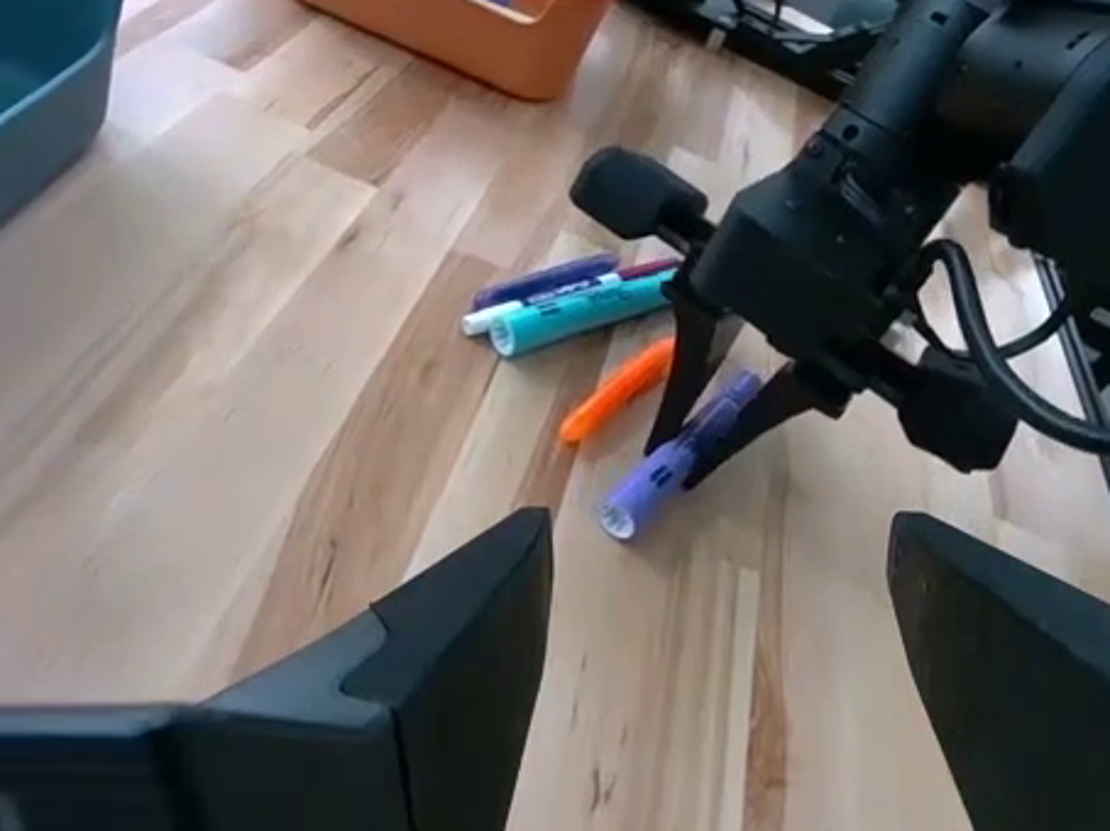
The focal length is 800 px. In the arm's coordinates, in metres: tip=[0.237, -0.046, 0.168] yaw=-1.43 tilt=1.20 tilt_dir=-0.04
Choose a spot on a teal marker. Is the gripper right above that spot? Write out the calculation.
Teal marker: at (612, 301)
Where the gripper would land: below the picture
Offset right in the picture ≈ 0.023 m
Offset up in the picture ≈ 0.249 m
Picture right, in the arm's axes = (cos(yaw), sin(yaw)) = (cos(-1.43), sin(-1.43)) = (0.140, -0.990)
Picture up, in the arm's axes = (-sin(yaw), cos(yaw)) = (0.990, 0.140)
Move = offset right × picture right + offset up × picture up = 0.023 × (0.140, -0.990) + 0.249 × (0.990, 0.140) = (0.250, 0.012) m
Goal = tip + move = (0.237, -0.046) + (0.250, 0.012) = (0.487, -0.034) m
Distance to move = √(0.250² + 0.012²) = 0.250 m
Lined up (within 0.02 m)? 0.250 ≥ 0.02, so no
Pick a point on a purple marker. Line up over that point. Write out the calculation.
Purple marker: at (649, 485)
Where the gripper would land: below the picture
Offset right in the picture ≈ 0.048 m
Offset up in the picture ≈ 0.148 m
Picture right, in the arm's axes = (cos(yaw), sin(yaw)) = (cos(-1.43), sin(-1.43)) = (0.140, -0.990)
Picture up, in the arm's axes = (-sin(yaw), cos(yaw)) = (0.990, 0.140)
Move = offset right × picture right + offset up × picture up = 0.048 × (0.140, -0.990) + 0.148 × (0.990, 0.140) = (0.153, -0.027) m
Goal = tip + move = (0.237, -0.046) + (0.153, -0.027) = (0.390, -0.073) m
Distance to move = √(0.153² + (-0.027)²) = 0.155 m
Lined up before the move (within 0.02 m)? 0.155 ≥ 0.02, so no
